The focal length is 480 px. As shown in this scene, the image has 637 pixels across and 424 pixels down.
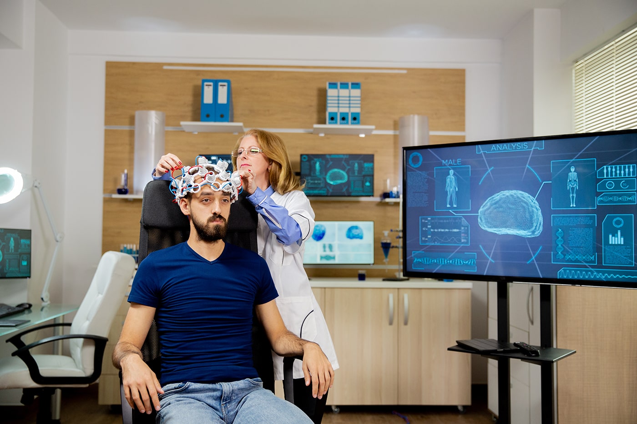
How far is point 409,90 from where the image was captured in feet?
13.0

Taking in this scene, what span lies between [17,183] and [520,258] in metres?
2.76

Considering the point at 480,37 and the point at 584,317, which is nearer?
the point at 584,317

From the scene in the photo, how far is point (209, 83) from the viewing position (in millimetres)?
3652

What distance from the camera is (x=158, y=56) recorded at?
12.8 feet

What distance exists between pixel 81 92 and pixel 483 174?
3253mm

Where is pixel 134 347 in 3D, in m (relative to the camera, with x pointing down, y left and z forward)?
(0.44, 0.59, 1.53)

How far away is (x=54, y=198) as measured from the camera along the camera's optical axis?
3666 millimetres

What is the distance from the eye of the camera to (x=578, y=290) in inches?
98.3

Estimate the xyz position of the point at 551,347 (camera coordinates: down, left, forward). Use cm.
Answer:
(59, -102, 209)

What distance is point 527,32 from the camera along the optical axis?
3.57m

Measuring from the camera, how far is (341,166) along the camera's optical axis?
12.4 feet

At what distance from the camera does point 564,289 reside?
2.50 m

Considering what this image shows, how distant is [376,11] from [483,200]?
1.94 meters

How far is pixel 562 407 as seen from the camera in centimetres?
248

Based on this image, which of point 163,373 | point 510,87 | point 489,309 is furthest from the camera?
point 510,87

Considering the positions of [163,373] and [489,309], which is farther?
[489,309]

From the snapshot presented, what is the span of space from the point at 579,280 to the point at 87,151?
358cm

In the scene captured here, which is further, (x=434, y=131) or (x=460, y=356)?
(x=434, y=131)

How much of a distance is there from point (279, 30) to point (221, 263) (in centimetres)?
270

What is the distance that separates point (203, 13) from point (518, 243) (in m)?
2.77

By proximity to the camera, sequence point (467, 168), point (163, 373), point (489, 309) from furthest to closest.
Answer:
point (489, 309), point (467, 168), point (163, 373)

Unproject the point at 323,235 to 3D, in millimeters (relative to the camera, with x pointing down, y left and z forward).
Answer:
(179, -37, 3682)
